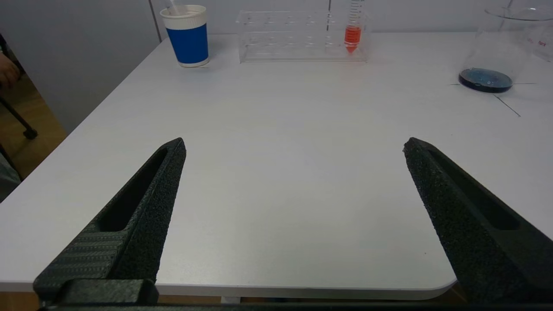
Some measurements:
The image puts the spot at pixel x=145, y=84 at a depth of 473 mm.
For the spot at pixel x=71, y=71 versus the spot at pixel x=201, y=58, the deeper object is the spot at pixel x=71, y=71.
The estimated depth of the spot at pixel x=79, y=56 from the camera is 763 mm.
